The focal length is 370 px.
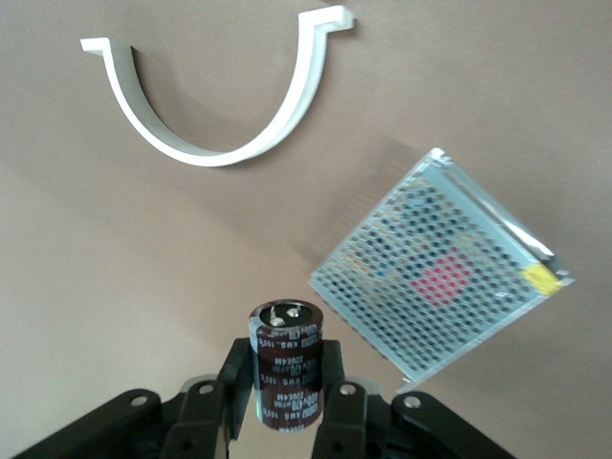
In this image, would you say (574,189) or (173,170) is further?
(173,170)

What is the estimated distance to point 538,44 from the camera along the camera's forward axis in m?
0.199

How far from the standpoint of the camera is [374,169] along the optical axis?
0.249 meters

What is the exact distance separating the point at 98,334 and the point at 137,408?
351mm

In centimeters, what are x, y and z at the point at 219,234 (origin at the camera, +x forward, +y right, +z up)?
(30.7, -7.4, -0.1)

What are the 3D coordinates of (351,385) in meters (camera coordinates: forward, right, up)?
(0.119, 0.014, -0.049)

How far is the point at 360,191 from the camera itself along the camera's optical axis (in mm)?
257

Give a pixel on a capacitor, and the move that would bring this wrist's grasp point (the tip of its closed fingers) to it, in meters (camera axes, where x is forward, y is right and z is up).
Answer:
(285, 330), offset (-0.025, 0.001, 0.026)

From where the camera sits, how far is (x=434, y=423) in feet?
0.327

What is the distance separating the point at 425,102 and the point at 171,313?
0.286 meters

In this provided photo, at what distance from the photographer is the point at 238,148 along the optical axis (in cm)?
27.8

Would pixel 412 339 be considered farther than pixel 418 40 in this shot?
Yes

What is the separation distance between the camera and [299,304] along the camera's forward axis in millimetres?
158

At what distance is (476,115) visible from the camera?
0.719 ft

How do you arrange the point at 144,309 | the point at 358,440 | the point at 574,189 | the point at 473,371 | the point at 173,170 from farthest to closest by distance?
the point at 144,309, the point at 173,170, the point at 473,371, the point at 574,189, the point at 358,440

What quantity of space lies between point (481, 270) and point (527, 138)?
82 mm

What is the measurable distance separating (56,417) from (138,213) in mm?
348

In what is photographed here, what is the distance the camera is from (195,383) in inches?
4.72
